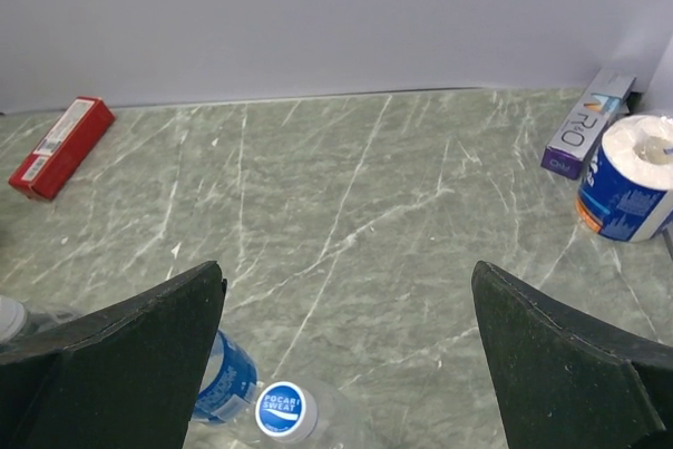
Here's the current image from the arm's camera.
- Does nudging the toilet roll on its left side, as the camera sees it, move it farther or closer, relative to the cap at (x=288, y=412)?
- Farther.
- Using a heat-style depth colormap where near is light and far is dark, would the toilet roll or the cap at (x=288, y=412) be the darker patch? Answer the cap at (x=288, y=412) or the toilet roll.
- The toilet roll.
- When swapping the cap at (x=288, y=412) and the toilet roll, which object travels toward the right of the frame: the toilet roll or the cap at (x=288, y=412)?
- The cap.
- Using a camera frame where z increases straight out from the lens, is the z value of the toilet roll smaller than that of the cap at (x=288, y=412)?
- No.
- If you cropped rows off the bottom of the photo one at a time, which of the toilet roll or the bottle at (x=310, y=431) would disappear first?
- The bottle.
